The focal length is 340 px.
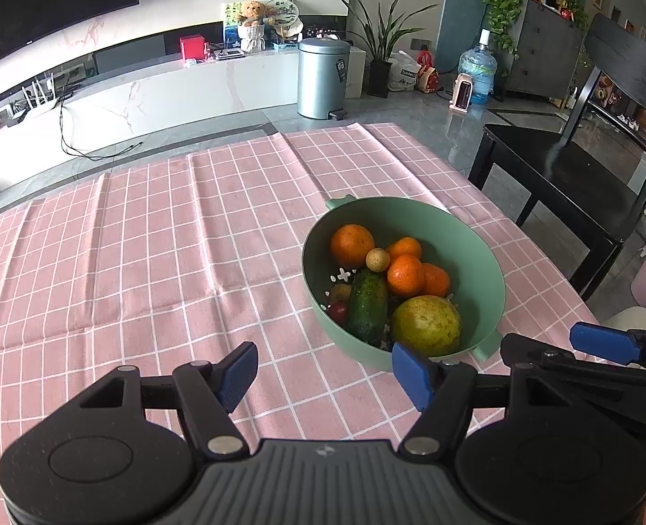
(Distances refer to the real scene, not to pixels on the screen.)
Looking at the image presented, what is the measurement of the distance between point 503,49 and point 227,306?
2797 millimetres

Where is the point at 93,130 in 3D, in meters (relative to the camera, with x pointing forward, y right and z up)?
(1.306, -1.160, 0.675)

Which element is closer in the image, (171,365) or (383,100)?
(171,365)

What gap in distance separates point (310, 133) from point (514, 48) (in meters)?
2.418

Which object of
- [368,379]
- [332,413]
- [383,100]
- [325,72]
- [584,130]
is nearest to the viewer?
[332,413]

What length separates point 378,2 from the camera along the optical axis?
1654 millimetres

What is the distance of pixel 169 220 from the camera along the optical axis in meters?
0.445

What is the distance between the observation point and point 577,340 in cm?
15.6

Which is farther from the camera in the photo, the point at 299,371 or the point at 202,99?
the point at 202,99

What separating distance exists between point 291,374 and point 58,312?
12.15 inches

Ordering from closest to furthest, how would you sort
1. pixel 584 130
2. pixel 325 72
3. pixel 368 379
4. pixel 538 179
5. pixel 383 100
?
pixel 368 379 < pixel 538 179 < pixel 325 72 < pixel 383 100 < pixel 584 130

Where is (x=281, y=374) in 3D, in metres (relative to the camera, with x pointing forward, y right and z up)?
(0.308, -0.040, -0.107)

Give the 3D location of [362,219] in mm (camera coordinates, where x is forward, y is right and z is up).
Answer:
(372, 44, 48)

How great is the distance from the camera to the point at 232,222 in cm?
44.7

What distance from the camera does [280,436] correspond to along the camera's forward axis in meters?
0.267

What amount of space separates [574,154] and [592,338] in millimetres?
850

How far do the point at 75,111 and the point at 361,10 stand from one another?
5.670 ft

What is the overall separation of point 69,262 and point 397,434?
47.1 cm

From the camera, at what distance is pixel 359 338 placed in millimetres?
257

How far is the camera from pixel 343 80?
4.930ft

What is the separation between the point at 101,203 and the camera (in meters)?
0.465

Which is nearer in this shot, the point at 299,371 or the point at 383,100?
the point at 299,371

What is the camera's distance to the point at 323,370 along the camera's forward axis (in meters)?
0.314
